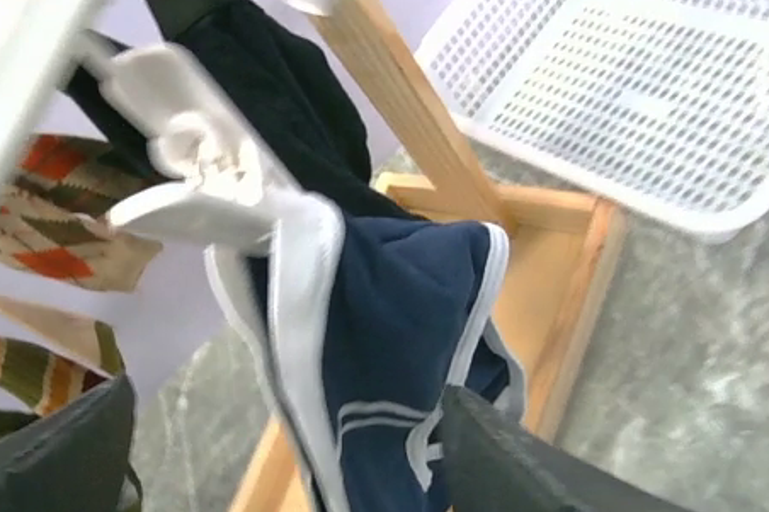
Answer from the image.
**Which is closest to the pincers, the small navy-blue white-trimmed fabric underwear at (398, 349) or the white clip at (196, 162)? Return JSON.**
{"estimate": "small navy-blue white-trimmed fabric underwear"}

